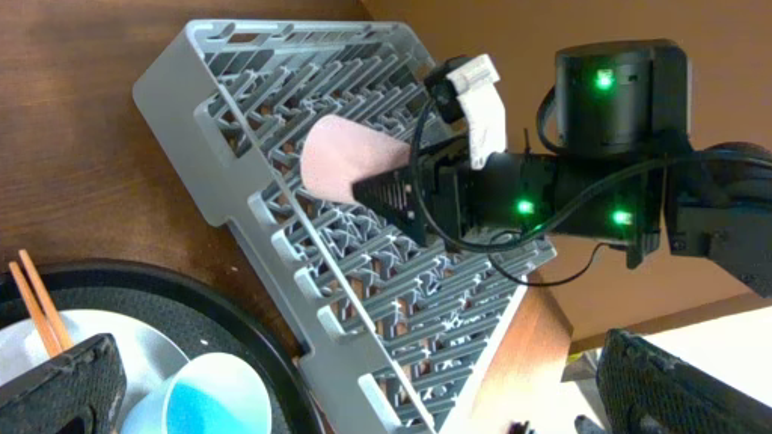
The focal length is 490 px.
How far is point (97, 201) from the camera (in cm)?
41.4
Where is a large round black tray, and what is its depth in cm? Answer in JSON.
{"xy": [137, 290], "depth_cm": 39.5}
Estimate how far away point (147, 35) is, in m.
0.547
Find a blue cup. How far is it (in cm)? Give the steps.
Location: (201, 416)
Edges: (136, 403), (269, 403)
Size in pixels = 269 − 136 = 133 px
True size ≈ 8.8 cm
Distance = focal length × true size ÷ size in pixels = 490 × 8.8 ÷ 133 = 32.4 cm
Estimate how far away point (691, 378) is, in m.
0.072
